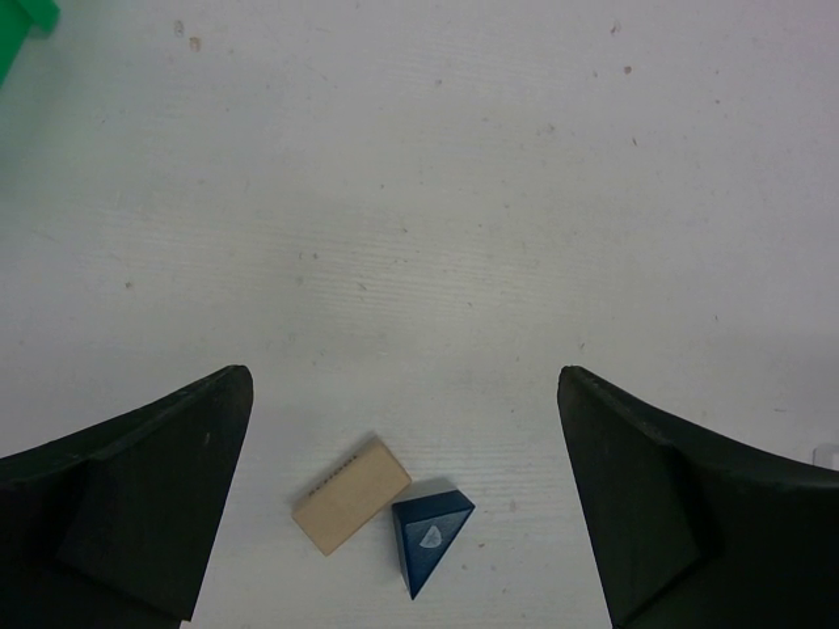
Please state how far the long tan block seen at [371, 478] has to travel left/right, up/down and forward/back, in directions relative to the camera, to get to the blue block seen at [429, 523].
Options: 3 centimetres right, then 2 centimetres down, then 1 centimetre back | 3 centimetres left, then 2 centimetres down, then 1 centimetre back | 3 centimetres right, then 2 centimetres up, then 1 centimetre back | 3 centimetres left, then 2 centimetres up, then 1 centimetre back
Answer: 3 centimetres right, then 2 centimetres down, then 1 centimetre back
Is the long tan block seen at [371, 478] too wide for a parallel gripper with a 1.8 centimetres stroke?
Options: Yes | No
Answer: Yes
